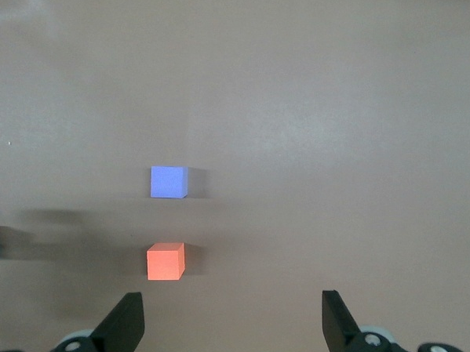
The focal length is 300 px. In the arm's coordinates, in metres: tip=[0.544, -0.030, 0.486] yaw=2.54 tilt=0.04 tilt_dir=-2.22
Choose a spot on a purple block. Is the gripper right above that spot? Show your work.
Purple block: pixel (169, 182)
Spot straight below the gripper: (245, 196)
Gap right in the image ≈ -0.144 m
Gap up in the image ≈ 0.036 m
Image right, in the arm's axes = (cos(yaw), sin(yaw)) = (cos(2.54), sin(2.54)) = (-0.824, 0.566)
Image up, in the arm's axes = (-sin(yaw), cos(yaw)) = (-0.566, -0.824)
Move = gap right × image right + gap up × image up = -0.144 × (-0.824, 0.566) + 0.036 × (-0.566, -0.824) = (0.098, -0.111) m
Goal = tip + move = (0.544, -0.030) + (0.098, -0.111) = (0.642, -0.141) m
Length of the move = √(0.098² + (-0.111)²) = 0.148 m
Lined up (within 0.02 m)? 0.148 ≥ 0.02, so no
